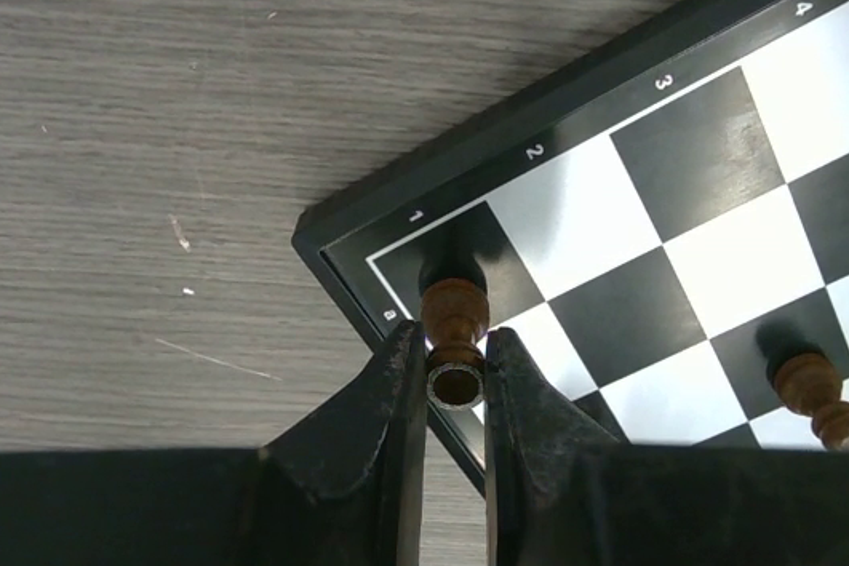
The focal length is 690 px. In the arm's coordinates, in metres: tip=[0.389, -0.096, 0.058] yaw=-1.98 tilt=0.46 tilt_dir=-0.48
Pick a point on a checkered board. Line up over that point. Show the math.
Checkered board: pixel (845, 187)
Spot straight below the gripper: (448, 305)
Offset right in the image ≈ 0.093 m
Offset up in the image ≈ 0.026 m
Image right, in the arm's axes = (cos(yaw), sin(yaw)) = (cos(-1.98), sin(-1.98)) = (-0.398, -0.917)
Image up, in the arm's axes = (-sin(yaw), cos(yaw)) = (0.917, -0.398)
Move = offset right × image right + offset up × image up = 0.093 × (-0.398, -0.917) + 0.026 × (0.917, -0.398) = (-0.013, -0.096) m
Goal = tip + move = (0.389, -0.096) + (-0.013, -0.096) = (0.376, -0.192) m
Distance to move = √((-0.013)² + (-0.096)²) = 0.097 m
Lined up to begin with (within 0.02 m)? 0.097 ≥ 0.02, so no
